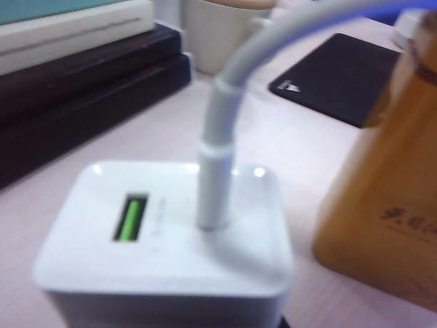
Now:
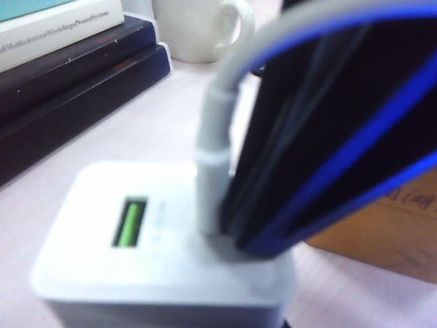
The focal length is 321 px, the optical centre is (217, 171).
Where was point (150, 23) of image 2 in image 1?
[177, 32]
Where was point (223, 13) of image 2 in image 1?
[251, 29]
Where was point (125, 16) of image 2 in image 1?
[155, 24]
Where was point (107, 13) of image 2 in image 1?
[139, 18]
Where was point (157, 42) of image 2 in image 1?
[182, 52]
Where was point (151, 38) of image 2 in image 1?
[176, 48]
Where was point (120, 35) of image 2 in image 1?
[149, 41]
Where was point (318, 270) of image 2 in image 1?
[331, 290]
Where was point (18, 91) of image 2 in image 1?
[49, 86]
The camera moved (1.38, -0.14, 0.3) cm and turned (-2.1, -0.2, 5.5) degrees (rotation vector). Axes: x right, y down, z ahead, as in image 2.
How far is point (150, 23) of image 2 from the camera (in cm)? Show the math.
In image 1: (177, 32)
Lens distortion: small
With the camera's turn undone = (177, 32) rotated by (2.1, 0.2, -5.5) degrees = (164, 22)
Parallax in x = 164 - 150 = 14 px
Pixels from centre = 164 - 217 = -53 px
Depth = (focal length * move right - pixels from centre * move ahead) / parallax = (321 * 1.38 - (-53) * 0.3) / 14 = (442.98 - (-15.9)) / 14 = 458.88 / 14 = 32.8 cm
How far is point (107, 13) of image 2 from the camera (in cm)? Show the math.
In image 1: (139, 18)
Lens distortion: small
With the camera's turn undone = (139, 18) rotated by (2.1, 0.2, -5.5) degrees = (124, 12)
Parallax in x = 124 - 107 = 17 px
Pixels from centre = 124 - 217 = -93 px
Depth = (focal length * move right - pixels from centre * move ahead) / parallax = (321 * 1.38 - (-93) * 0.3) / 17 = (442.98 - (-27.9)) / 17 = 470.88 / 17 = 27.7 cm
